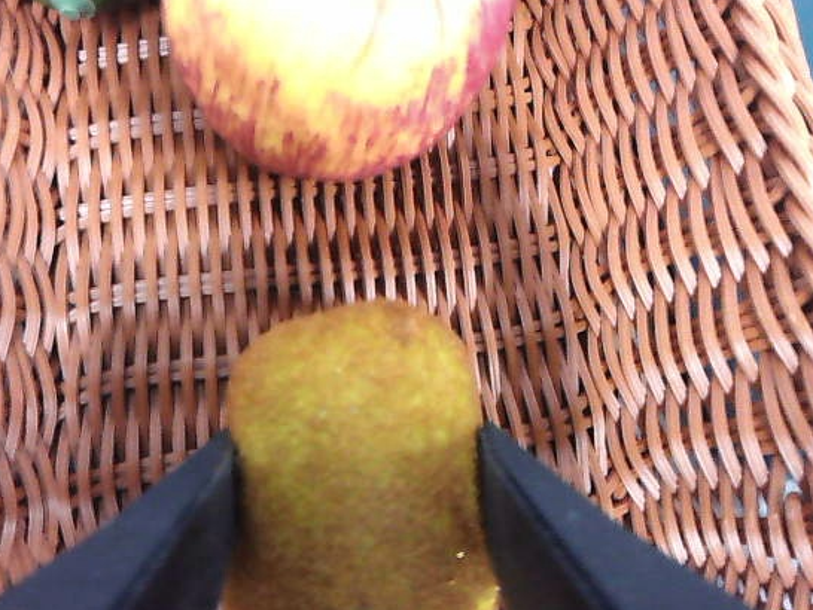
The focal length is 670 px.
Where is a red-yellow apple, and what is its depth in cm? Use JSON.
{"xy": [343, 30], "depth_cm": 11.5}
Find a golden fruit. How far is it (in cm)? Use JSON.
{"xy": [358, 476], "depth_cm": 10.9}
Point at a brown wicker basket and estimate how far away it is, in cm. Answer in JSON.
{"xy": [648, 223], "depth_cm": 15.6}
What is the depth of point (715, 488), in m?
0.143
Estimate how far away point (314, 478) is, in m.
0.109
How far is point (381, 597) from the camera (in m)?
0.108
